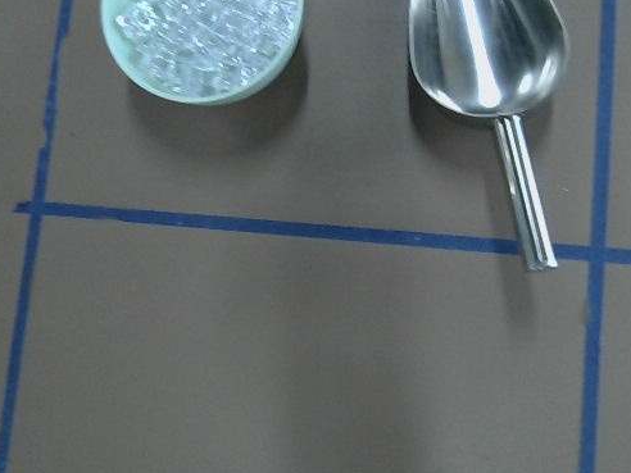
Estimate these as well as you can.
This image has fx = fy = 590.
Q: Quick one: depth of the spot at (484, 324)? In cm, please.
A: 38.9 cm.
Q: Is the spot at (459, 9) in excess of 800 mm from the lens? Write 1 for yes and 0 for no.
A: 0
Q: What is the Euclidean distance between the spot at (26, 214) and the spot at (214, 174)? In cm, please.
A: 14.8 cm.
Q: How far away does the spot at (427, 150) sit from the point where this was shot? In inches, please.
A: 16.0 in.
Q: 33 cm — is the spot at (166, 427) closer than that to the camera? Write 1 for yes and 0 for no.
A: 0
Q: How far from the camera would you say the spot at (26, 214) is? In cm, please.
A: 45.8 cm.
